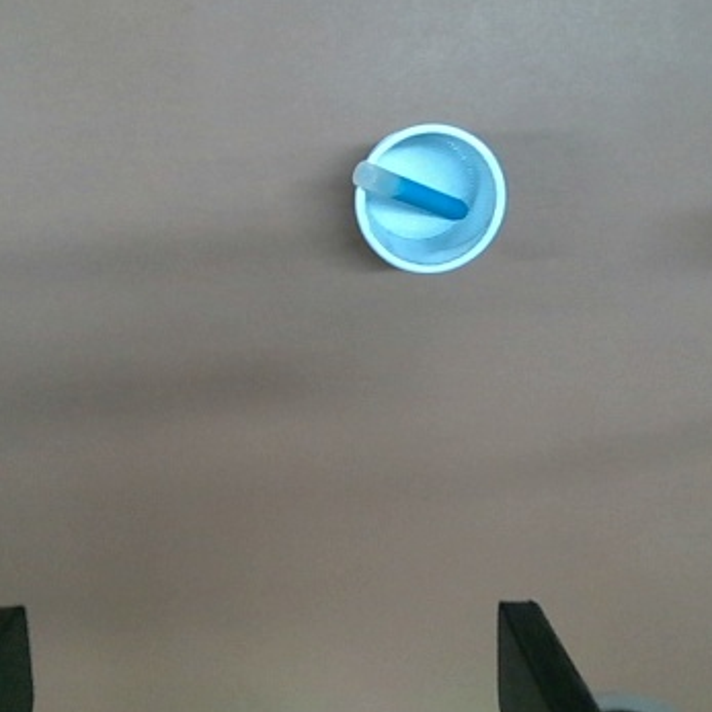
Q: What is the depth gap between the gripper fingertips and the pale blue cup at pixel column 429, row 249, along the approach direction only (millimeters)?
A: About 380 mm along the axis.
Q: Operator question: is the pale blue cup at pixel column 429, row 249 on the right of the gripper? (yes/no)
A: yes
